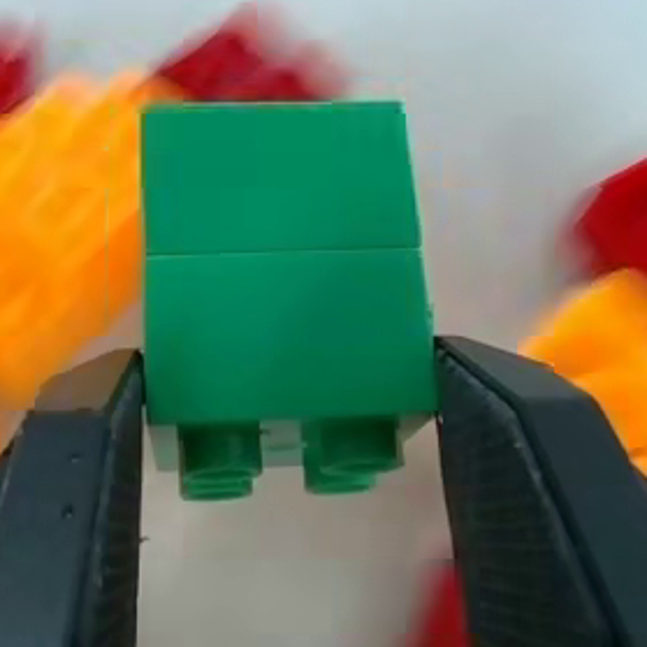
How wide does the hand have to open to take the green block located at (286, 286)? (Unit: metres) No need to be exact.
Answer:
roughly 0.03 m
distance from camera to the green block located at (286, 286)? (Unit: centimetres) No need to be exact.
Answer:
roughly 10 cm
